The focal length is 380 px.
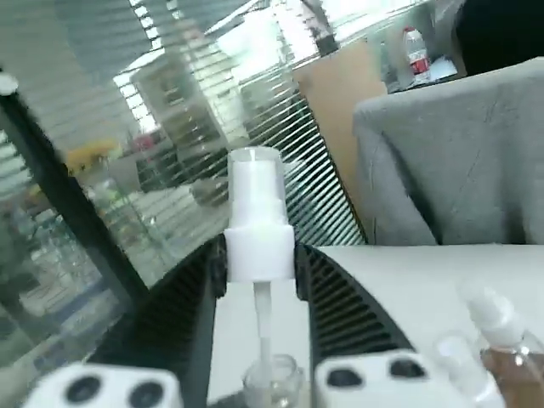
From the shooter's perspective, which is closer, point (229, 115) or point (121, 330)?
point (121, 330)

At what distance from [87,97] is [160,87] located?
145 mm

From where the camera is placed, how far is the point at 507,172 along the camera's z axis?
0.410 metres

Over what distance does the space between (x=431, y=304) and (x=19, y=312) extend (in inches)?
23.86

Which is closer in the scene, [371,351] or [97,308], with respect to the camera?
[371,351]

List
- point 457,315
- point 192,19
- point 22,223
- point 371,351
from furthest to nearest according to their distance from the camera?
point 192,19
point 22,223
point 457,315
point 371,351

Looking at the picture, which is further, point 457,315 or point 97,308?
point 97,308

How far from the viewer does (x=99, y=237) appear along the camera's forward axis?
667 mm

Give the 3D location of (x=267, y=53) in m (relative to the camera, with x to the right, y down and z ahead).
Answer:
(-0.031, -0.382, 0.970)

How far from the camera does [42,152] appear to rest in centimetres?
61.6

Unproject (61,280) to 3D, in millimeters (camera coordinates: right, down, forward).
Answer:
(-362, 126, 638)

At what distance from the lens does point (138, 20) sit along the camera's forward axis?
74.8cm

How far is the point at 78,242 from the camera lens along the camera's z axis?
0.656m

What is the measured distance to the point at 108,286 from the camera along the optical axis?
689 mm

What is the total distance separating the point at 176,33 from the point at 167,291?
2.676 feet

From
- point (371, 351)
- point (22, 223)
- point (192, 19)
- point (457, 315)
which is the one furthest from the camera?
point (192, 19)

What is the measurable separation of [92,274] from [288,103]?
0.616 meters

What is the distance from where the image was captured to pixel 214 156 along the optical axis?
84.3cm

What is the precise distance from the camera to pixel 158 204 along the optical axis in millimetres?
751

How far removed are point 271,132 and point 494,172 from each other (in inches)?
23.88

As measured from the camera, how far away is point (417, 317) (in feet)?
1.458

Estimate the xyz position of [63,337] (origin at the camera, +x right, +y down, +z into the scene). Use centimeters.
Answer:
(-36.8, 22.7, 65.4)

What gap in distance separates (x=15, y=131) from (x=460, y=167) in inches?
25.58
